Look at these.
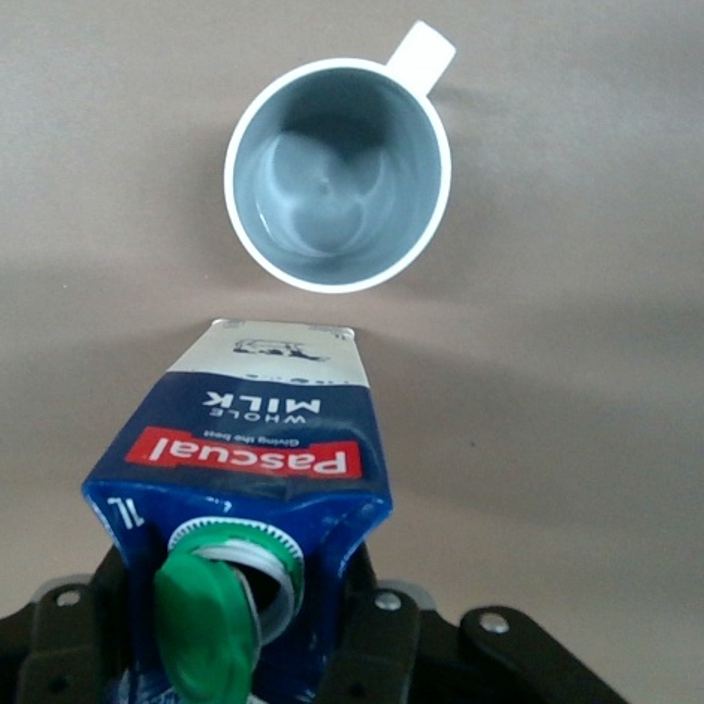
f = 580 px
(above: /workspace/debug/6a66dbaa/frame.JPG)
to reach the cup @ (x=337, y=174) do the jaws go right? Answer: yes
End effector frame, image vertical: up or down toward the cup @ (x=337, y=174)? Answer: up
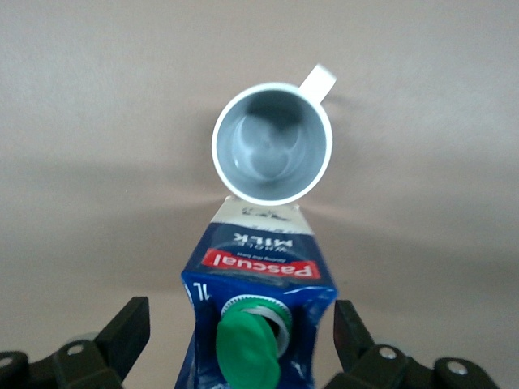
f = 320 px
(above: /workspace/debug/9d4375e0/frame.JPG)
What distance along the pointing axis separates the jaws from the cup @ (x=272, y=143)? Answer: about 15.2 centimeters
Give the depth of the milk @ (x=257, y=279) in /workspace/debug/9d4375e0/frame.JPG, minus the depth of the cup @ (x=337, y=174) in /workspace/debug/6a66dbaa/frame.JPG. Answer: -15.6 centimeters
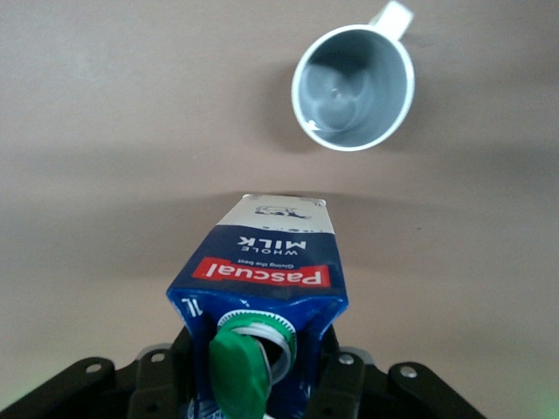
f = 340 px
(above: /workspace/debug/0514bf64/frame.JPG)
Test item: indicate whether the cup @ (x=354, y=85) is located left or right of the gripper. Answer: right
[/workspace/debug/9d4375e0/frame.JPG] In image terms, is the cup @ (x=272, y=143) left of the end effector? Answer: no
